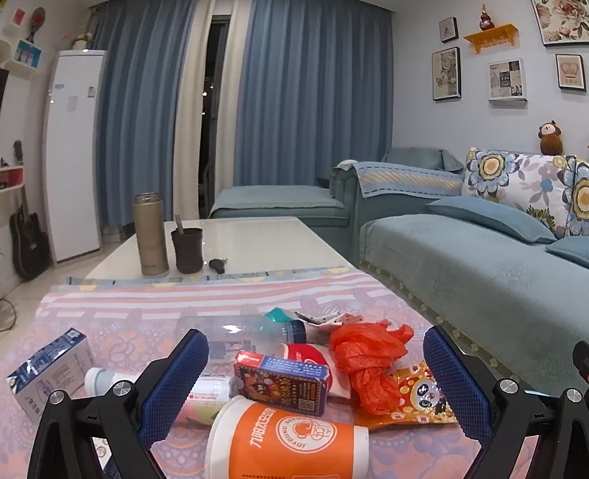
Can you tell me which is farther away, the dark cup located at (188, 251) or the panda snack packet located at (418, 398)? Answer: The dark cup
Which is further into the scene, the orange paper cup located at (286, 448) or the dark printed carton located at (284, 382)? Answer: The dark printed carton
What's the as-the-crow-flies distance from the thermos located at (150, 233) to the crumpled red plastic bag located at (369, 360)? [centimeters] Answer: 50.9 centimetres
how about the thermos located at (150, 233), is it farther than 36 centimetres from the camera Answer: Yep
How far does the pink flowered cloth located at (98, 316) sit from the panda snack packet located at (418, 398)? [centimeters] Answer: 49.8 centimetres
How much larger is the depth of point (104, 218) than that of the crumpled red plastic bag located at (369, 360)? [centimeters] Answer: 181.6 centimetres
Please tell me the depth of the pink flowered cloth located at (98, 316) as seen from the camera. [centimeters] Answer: 36.8 centimetres
